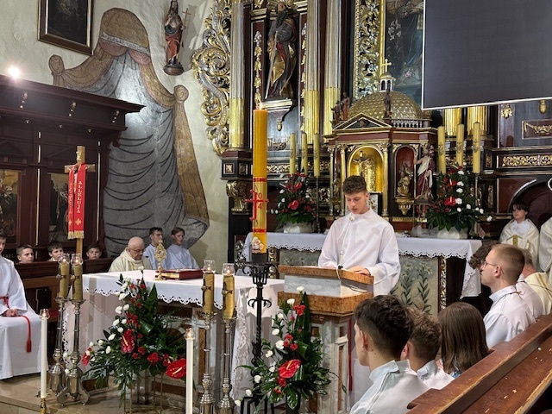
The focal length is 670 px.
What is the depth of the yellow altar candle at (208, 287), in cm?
490.2
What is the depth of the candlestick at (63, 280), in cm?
569.1
